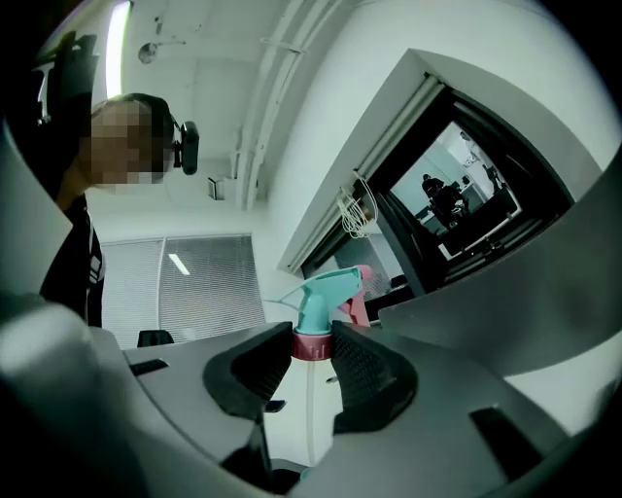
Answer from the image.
Quick one: depth of the point at (399, 126), in cm? 55
Has the point at (295, 353) got more than 13 centimetres of space between it and the camera? Answer yes or no. No.
Which is closer to the camera if you compare the point at (224, 317) and the point at (235, 273)? point at (224, 317)
What depth does the camera see the point at (218, 309) at, in cm? 138
the depth at the point at (280, 114), in cm? 130
